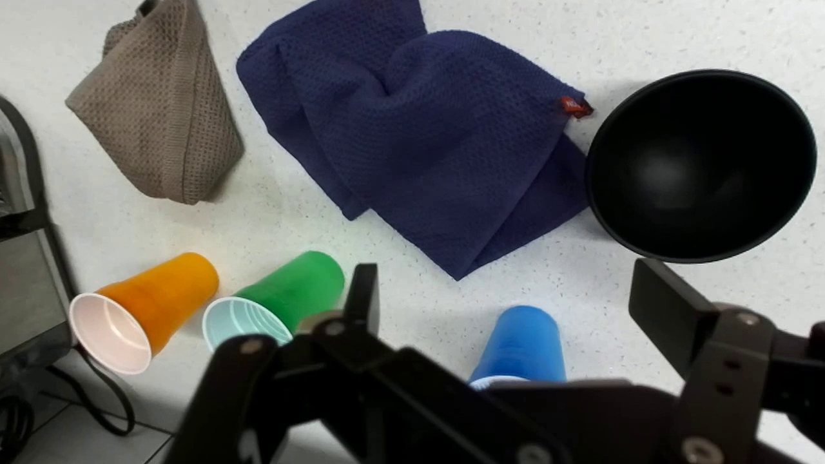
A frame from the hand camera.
How far does the camera sit from the blue plastic cup @ <523, 356>?
13.8 in

What's the minimum gripper opening that fits around the orange cup @ <170, 297>?
3.0 in

How far is the green cup @ <299, 290> from where the picture was taken?
16.5 in

What's the depth of the orange cup @ <170, 297> in this frame?
18.2 in

From where this photo was taken, how far away is the brown towel?
16.3 in

